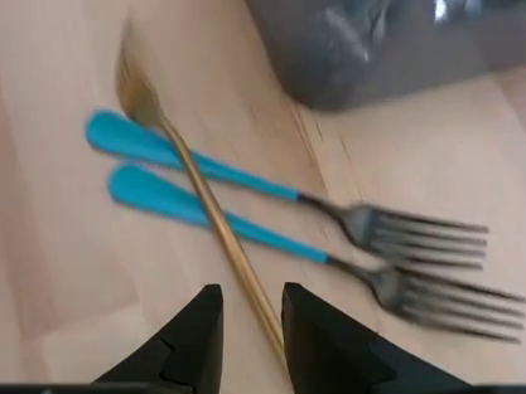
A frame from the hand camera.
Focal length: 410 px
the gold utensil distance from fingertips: 5 in
